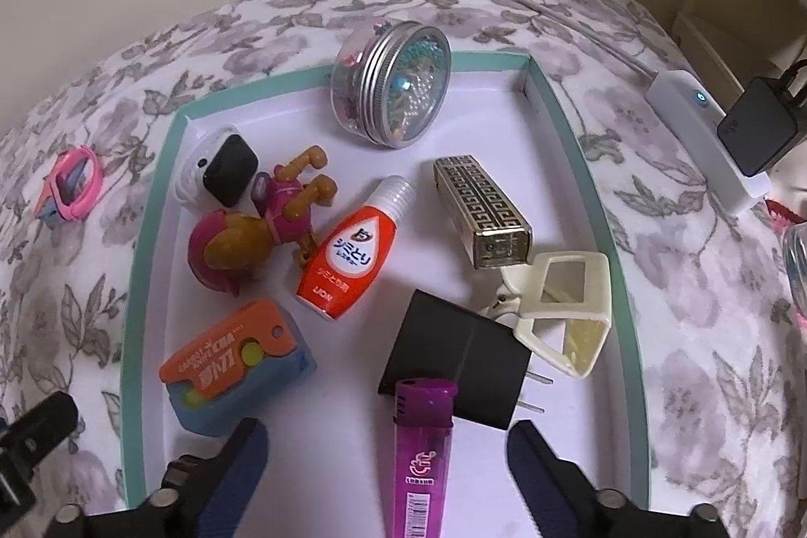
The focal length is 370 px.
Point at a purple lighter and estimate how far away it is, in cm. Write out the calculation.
Pixel: (425, 402)
Edge pixels: (394, 468), (447, 469)
Apparent size = sqrt((447 - 394)^2 + (469 - 468)^2) = 53 px
Actual size: about 1.8 cm
Distance = focal length * actual size / apparent size = 370 * 1.8 / 53 = 12.6 cm
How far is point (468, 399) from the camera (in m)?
0.128
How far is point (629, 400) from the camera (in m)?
0.130
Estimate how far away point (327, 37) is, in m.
0.230
